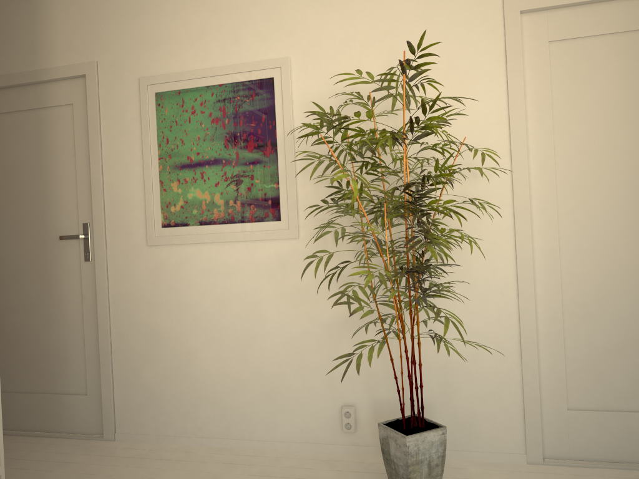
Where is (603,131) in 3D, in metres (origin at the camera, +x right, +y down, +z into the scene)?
(1.21, -0.44, 2.36)

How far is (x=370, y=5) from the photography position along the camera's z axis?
2.57 meters

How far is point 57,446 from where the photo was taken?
2.92 m

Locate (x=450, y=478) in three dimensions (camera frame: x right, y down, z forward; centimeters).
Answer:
(55, 101, 231)

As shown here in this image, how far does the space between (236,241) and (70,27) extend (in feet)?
4.97

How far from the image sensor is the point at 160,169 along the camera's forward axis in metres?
2.85

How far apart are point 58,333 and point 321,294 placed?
5.08 feet

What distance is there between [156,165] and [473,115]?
5.22 feet

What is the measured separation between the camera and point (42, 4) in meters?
3.04

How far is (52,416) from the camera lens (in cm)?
309

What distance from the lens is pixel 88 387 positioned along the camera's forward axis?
3028 mm

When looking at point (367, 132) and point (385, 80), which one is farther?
point (367, 132)

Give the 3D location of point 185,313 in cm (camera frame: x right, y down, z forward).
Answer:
(-69, 40, 284)

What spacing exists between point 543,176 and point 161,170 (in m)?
1.85

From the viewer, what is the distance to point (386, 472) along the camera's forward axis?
2.24 m

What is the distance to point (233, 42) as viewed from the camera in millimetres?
2752

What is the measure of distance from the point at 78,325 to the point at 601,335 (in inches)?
103

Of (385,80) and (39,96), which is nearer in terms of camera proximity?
(385,80)

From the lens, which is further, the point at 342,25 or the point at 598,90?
the point at 342,25

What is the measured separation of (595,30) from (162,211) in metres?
2.17

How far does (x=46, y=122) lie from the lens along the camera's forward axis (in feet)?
10.1

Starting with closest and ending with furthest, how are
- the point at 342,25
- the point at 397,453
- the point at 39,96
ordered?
1. the point at 397,453
2. the point at 342,25
3. the point at 39,96

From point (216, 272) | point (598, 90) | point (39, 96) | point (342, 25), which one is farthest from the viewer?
point (39, 96)
